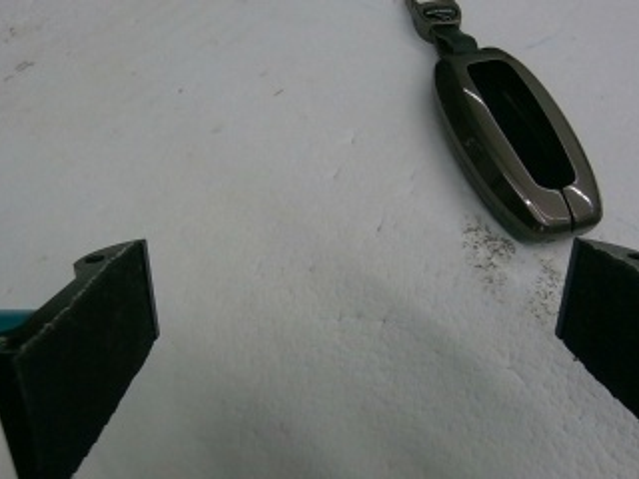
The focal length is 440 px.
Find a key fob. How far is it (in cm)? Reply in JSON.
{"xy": [518, 140], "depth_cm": 15.0}
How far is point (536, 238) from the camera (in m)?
0.138
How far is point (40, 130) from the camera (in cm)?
18.3
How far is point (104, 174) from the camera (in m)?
0.169
